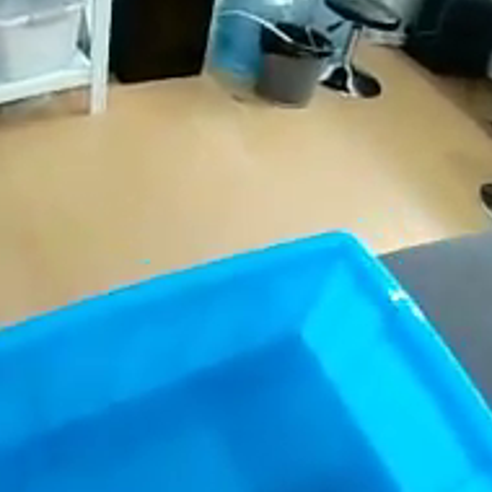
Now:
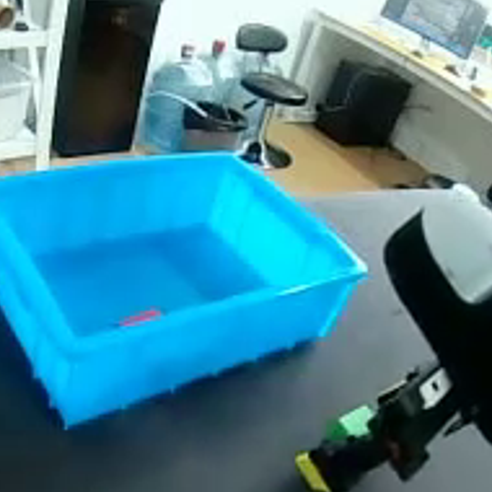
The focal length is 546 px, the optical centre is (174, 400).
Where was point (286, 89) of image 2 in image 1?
[374, 11]
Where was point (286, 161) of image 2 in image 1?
[374, 90]
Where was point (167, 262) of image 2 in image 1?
[227, 442]
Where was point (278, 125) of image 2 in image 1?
[365, 47]
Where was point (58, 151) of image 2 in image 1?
[117, 79]
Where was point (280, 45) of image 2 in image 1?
out of view
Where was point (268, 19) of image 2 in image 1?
out of view
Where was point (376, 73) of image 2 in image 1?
out of view
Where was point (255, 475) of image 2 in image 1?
out of view
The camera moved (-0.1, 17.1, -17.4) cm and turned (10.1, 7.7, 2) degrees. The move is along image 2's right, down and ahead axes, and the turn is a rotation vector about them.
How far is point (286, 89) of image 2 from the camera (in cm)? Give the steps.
Same point in image 1: (374, 11)
Lens distortion: too large to triangulate
Depth ≈ 205.2 cm
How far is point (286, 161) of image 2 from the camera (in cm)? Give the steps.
Same point in image 1: (374, 90)
Lens distortion: too large to triangulate
Depth ≈ 231.1 cm
